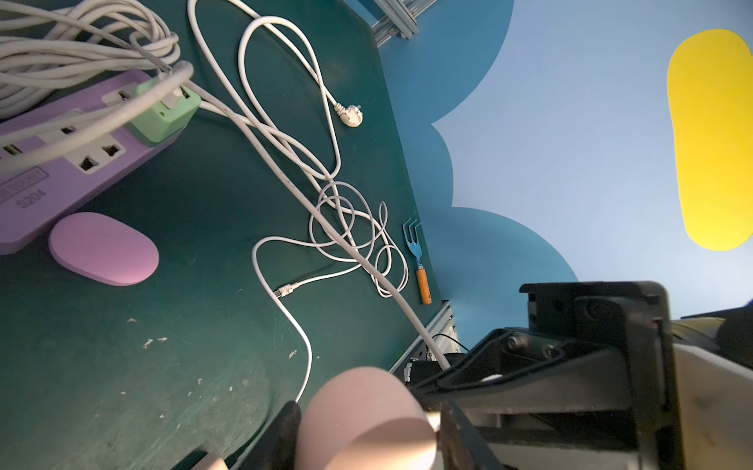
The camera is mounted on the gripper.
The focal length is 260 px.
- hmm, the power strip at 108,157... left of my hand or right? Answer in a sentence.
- Relative to my fingers, the power strip at 108,157 is on my left.
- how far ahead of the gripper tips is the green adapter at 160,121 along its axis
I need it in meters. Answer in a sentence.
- The forward distance from the fingertips along the approach axis to the green adapter at 160,121 is 0.148m.
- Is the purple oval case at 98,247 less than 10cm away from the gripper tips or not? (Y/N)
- N.
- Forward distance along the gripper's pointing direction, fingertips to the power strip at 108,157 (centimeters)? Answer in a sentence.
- In the pointing direction, the distance still to close between the jaws and the power strip at 108,157 is 13.9cm.
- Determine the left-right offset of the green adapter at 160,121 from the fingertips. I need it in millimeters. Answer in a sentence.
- Relative to the jaws, the side-to-side position of the green adapter at 160,121 is 151mm to the left.
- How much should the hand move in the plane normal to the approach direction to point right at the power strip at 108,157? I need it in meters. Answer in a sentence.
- In the gripper's own frame, pointing the fingers straight at the power strip at 108,157 calls for a shift of 0.190m to the left and 0.062m up.
